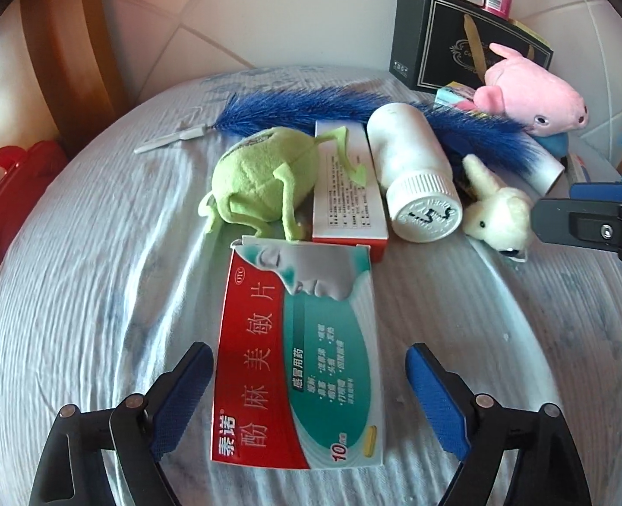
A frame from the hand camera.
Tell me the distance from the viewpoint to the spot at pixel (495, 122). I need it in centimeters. 20.4
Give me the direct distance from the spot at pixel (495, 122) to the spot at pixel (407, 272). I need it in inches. 8.2
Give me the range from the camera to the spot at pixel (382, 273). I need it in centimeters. 15.0
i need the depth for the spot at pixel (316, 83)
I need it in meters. 0.337
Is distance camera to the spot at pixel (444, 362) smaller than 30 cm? Yep
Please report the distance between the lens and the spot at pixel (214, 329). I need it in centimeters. 12.9
